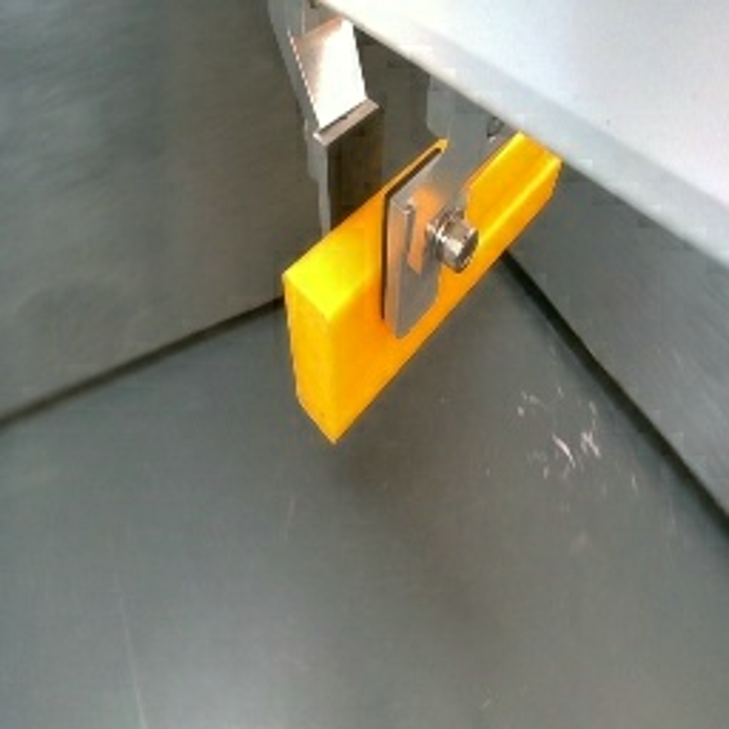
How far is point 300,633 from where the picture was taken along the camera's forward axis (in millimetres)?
180

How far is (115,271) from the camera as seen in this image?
0.222 metres

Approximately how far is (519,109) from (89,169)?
0.219m

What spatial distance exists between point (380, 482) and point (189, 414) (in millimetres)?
100

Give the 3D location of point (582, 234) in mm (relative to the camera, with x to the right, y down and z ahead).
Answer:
(132, -57, 258)

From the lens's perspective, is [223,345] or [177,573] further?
[223,345]

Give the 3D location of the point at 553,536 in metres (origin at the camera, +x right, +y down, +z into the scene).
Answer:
(0.092, 0.060, 0.205)

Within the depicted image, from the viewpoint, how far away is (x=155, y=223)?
0.744ft

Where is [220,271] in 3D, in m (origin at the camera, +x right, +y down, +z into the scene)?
(-0.074, -0.038, 0.242)

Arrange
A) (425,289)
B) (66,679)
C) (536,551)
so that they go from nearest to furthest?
(425,289) < (66,679) < (536,551)

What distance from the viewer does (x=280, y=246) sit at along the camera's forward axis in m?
0.253

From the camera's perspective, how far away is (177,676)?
0.171m

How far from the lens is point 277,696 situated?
0.169 m

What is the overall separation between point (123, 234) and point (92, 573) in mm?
121

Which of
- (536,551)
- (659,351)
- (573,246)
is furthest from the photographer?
(573,246)

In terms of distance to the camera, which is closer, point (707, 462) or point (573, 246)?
point (707, 462)

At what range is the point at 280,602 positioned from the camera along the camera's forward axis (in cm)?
18.6

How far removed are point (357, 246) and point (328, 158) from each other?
0.068 ft

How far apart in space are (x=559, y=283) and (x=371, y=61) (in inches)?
5.85

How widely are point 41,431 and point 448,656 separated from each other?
0.207 metres

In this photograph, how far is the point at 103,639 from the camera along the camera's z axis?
0.175m

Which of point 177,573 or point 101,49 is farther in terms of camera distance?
point 101,49

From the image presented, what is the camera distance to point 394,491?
0.213 metres
